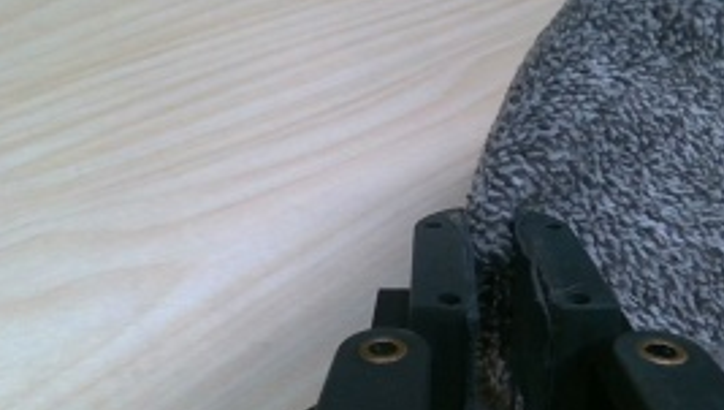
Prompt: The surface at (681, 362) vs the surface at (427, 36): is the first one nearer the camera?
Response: yep

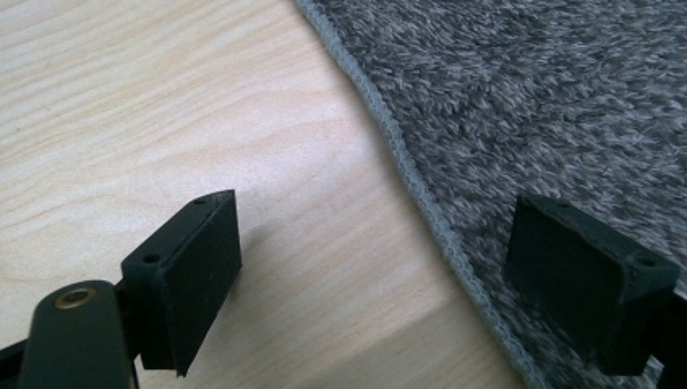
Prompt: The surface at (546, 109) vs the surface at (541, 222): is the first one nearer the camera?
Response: nope

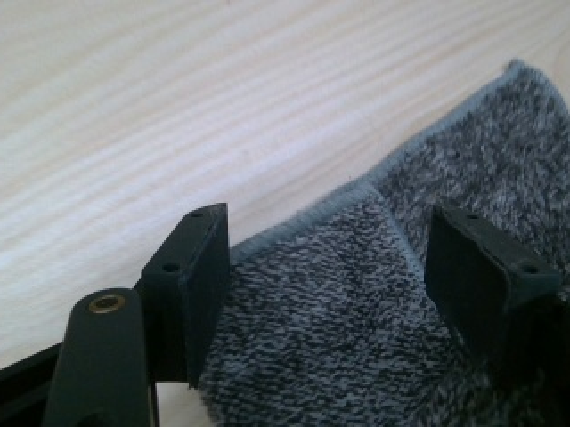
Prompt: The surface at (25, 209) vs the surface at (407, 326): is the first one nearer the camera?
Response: nope

